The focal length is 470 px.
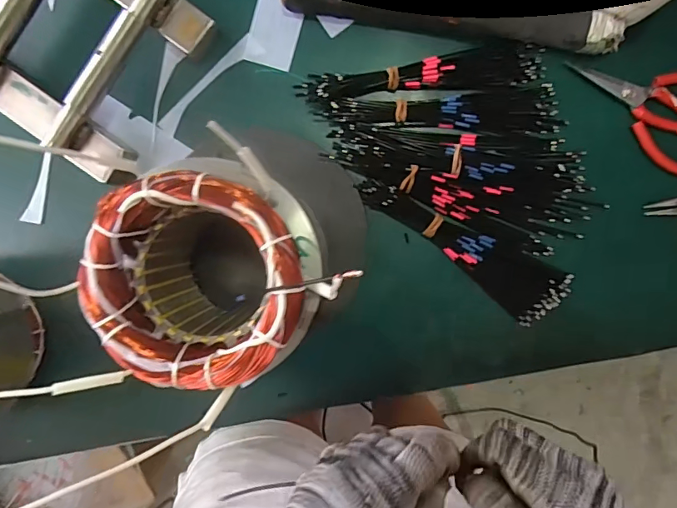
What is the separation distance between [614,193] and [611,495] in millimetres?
282

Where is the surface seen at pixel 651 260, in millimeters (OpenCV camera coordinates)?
(291, 6, 432)

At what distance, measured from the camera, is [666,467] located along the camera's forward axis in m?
1.23

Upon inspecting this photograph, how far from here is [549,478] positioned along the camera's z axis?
9.13 inches

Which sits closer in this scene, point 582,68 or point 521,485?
point 521,485

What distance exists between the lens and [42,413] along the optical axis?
0.46m

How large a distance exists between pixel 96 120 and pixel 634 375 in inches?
52.96

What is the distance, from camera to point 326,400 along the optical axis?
1.539 feet

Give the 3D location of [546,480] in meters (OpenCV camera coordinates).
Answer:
(0.104, 0.113, 0.231)

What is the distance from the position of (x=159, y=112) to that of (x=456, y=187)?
288 millimetres

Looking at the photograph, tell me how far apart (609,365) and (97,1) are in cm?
132.8

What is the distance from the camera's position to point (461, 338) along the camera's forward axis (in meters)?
0.44

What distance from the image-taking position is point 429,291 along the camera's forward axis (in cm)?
44.1

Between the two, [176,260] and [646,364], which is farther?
[646,364]

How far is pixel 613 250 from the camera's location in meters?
0.43

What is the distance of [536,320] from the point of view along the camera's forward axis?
437 mm

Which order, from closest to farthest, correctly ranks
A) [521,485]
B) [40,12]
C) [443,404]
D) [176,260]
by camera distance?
[521,485] → [176,260] → [40,12] → [443,404]

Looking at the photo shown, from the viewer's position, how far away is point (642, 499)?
121.2 cm

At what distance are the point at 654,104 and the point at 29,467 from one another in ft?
4.04

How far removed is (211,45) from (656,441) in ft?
4.67

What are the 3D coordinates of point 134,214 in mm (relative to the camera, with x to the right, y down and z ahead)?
(-121, -23, 277)

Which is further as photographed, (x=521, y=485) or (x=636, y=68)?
(x=636, y=68)

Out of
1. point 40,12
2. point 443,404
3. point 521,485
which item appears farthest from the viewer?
point 443,404
